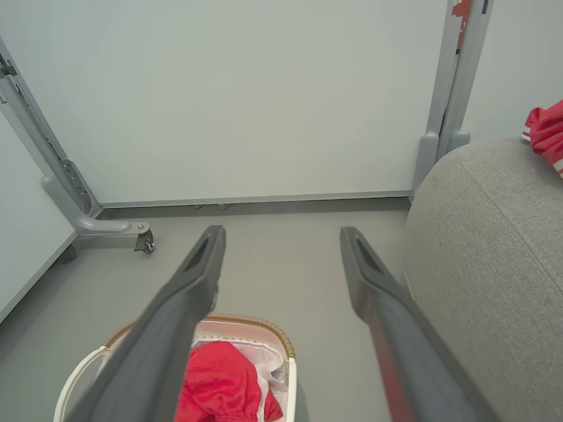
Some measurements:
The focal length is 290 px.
Determine whether the point at (x=255, y=391) or the point at (x=323, y=169) is closer to the camera. the point at (x=255, y=391)
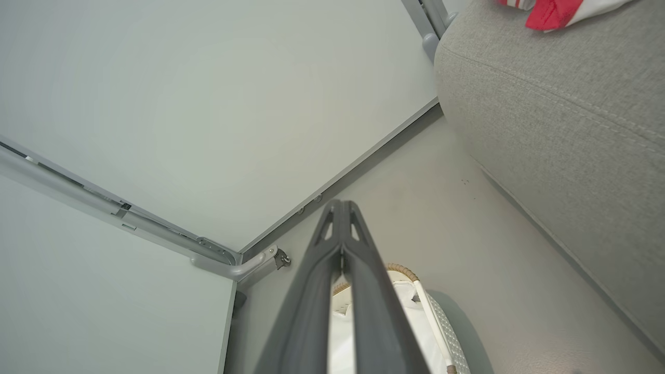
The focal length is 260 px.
Determine whether the point at (x=596, y=52) or the point at (x=168, y=57) is closer to the camera. the point at (x=596, y=52)
